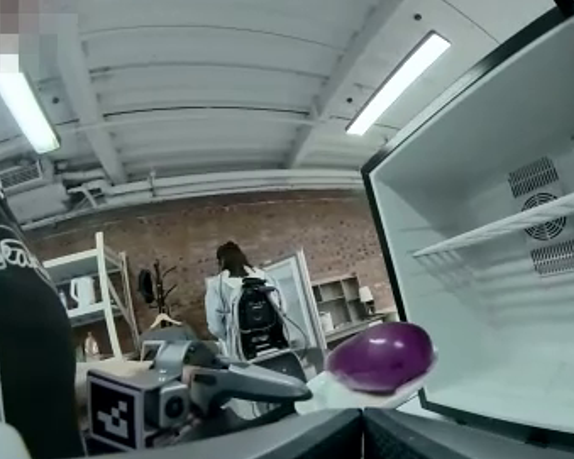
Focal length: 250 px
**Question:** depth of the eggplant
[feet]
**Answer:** 0.5

